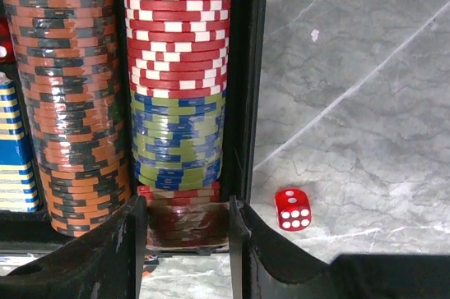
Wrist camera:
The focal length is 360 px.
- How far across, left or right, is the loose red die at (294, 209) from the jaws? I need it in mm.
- Something like 54 millimeters to the right.
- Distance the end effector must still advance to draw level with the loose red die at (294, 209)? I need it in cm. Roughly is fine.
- 2 centimeters ahead.
